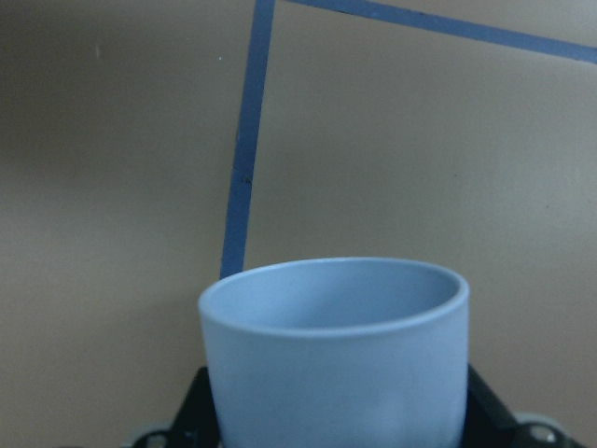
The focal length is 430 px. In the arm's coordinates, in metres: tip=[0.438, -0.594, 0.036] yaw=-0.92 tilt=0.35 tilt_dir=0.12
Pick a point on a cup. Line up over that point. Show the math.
Cup: pixel (332, 352)
Going straight down, the gripper lands at: (332, 381)
Offset right in the image: about -0.012 m
Offset up in the image: about 0.015 m
Image right, in the arm's axes = (cos(yaw), sin(yaw)) = (cos(-0.92), sin(-0.92)) = (0.606, -0.796)
Image up, in the arm's axes = (-sin(yaw), cos(yaw)) = (0.796, 0.606)
Move = offset right * image right + offset up * image up = -0.012 * (0.606, -0.796) + 0.015 * (0.796, 0.606) = (0.005, 0.019) m
New position = tip + move = (0.438, -0.594) + (0.005, 0.019) = (0.443, -0.575) m
Distance to move = sqrt(0.005^2 + 0.019^2) = 0.01965 m
Lined up before the move (within 0.02 m)? 0.01965 < 0.02, so yes
